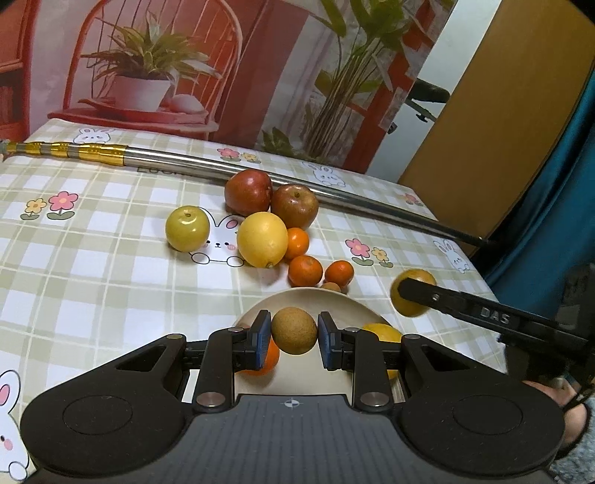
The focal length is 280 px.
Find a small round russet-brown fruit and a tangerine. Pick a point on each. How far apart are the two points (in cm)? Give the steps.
Small round russet-brown fruit: at (294, 331), depth ≈ 13.2 cm
Tangerine: at (304, 273), depth ≈ 28.1 cm
Gap across the image ≈ 2.0 cm
Depth gap = 28.1 - 13.2 = 14.9 cm
Distance = sqrt(gap across the image^2 + depth gap^2) = sqrt(2.0^2 + 14.9^2) = 15.0 cm
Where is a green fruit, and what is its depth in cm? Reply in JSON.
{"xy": [186, 224], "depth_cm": 24.7}
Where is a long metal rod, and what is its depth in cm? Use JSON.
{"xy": [116, 155], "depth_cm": 31.0}
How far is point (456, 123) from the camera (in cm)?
57.6
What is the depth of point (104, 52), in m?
0.384
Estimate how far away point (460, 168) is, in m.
0.611
